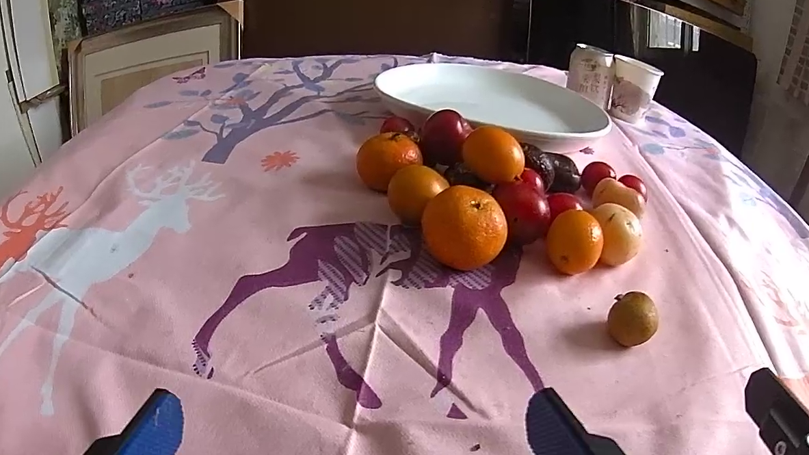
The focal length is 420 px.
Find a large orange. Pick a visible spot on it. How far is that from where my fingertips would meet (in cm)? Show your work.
Where the fingertips would meet: at (352, 387), depth ≈ 13.1 cm
Large orange: at (463, 226), depth ≈ 20.9 cm
Ahead = object depth - fingertip depth = 20.9 - 13.1 = 7.8 cm
Right of the fingertips ≈ 5.7 cm
Down from the fingertips ≈ -6.1 cm
Total distance = √(ahead² + right² + down²) = √(7.8² + 5.7² + (-6.1)²) = 11.4 cm
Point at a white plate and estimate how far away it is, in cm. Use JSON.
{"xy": [548, 115], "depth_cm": 43.6}
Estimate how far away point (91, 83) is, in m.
1.122
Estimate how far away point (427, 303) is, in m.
0.210
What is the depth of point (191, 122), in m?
0.425
